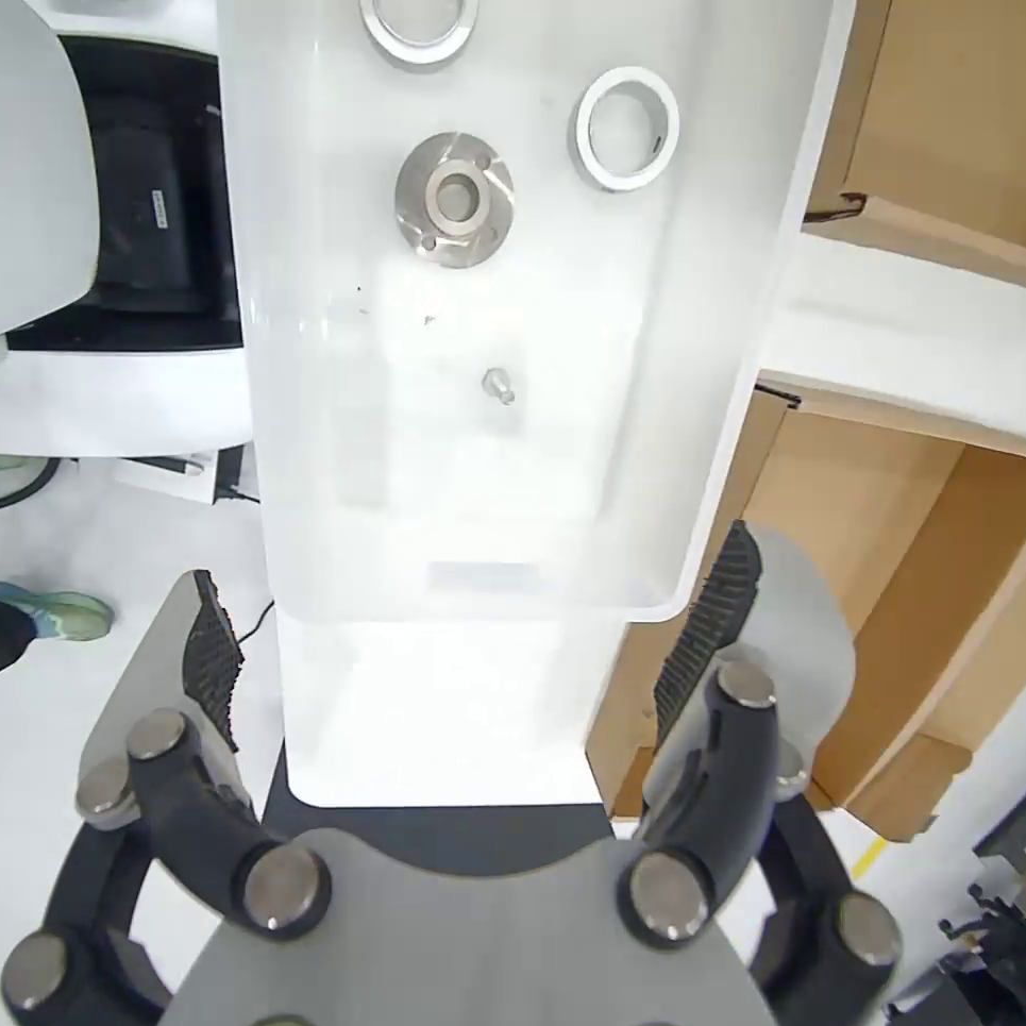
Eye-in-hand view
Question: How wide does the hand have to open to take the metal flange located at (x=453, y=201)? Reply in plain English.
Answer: Width-wise, the metal flange located at (x=453, y=201) comes in at 5.6 cm.

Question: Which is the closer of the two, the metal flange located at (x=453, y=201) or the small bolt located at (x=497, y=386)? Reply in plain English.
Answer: Between the metal flange located at (x=453, y=201) and the small bolt located at (x=497, y=386), the one that comes first in depth is the metal flange.

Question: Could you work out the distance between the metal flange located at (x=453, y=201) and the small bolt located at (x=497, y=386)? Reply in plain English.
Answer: Between the metal flange located at (x=453, y=201) and the small bolt located at (x=497, y=386), the distance is 9.2 cm.

